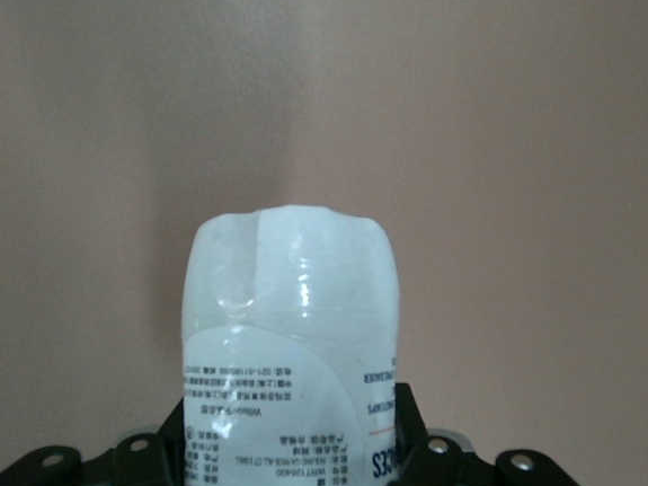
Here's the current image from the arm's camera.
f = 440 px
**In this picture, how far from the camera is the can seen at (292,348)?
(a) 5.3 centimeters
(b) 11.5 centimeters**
(b)

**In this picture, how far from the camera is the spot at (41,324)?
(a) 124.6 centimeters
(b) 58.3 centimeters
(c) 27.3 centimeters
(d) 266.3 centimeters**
(c)

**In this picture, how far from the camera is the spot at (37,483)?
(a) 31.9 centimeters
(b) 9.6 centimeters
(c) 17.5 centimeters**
(b)

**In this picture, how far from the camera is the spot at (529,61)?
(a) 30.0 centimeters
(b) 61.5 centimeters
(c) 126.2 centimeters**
(a)

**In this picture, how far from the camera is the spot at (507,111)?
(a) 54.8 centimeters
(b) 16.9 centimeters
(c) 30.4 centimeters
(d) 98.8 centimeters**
(c)

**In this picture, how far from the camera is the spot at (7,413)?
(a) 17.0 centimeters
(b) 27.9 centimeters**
(b)

